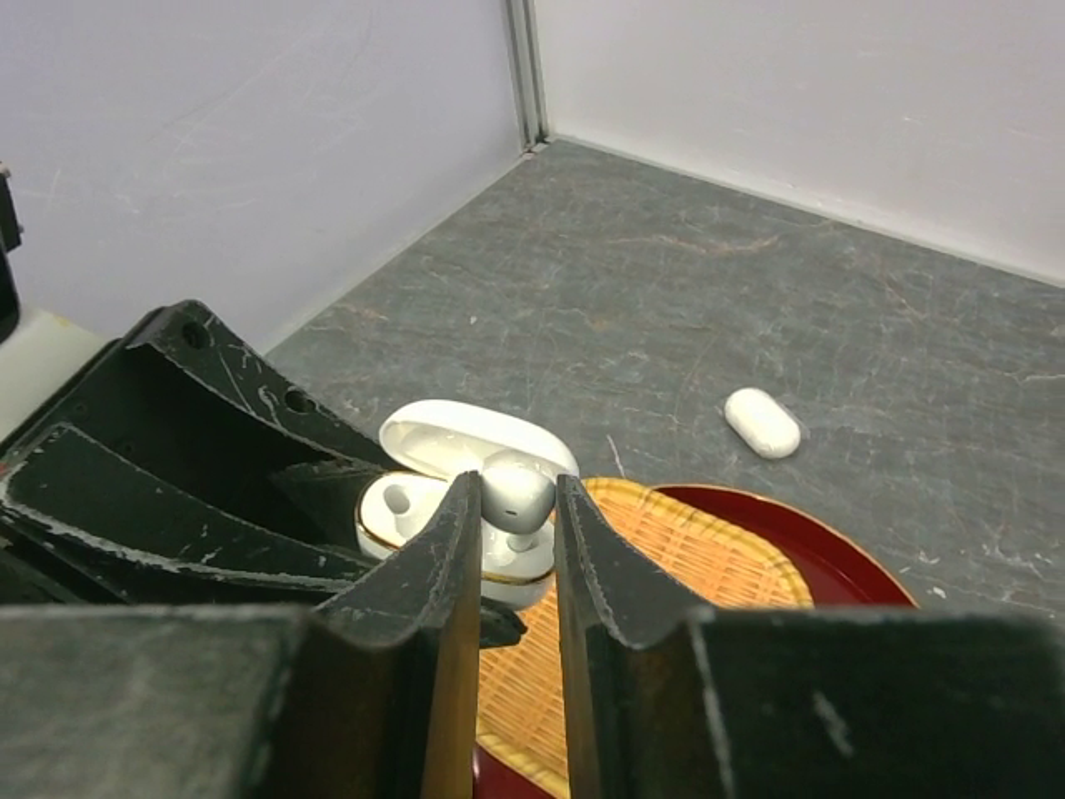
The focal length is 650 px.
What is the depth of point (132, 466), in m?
0.15
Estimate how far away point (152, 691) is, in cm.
3.2
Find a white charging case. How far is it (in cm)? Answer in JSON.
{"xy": [445, 440], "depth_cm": 16.7}
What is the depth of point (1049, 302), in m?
0.57
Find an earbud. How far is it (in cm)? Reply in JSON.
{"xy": [516, 486], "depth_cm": 14.0}
